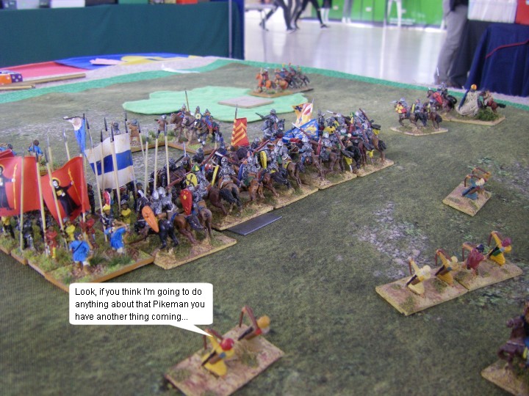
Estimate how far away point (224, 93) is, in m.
0.589
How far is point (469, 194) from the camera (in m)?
0.344
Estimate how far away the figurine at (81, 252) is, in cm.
25.0
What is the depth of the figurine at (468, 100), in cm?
51.2
